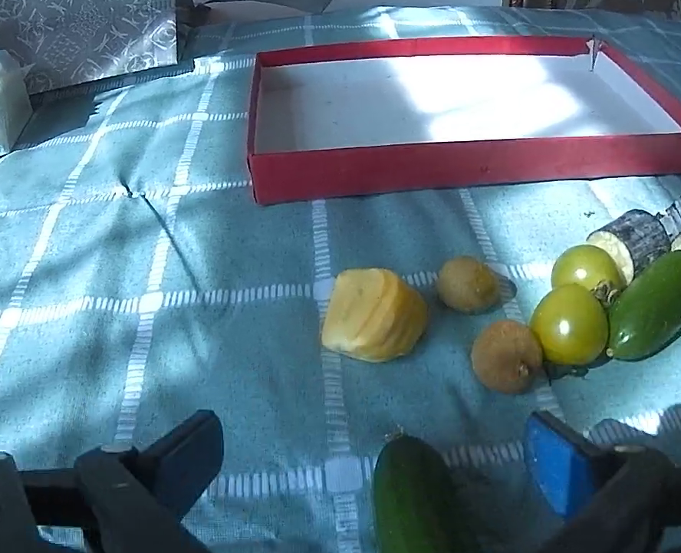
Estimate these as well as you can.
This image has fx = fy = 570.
Need depth of point (166, 143) from the camera.

40.5 cm

Need depth of the tabletop near (10, 292) from the camera.

29.3 cm

Need depth of point (120, 281) from the camera.

29.6 cm

Need depth of point (163, 416) from the camera.

23.0 cm

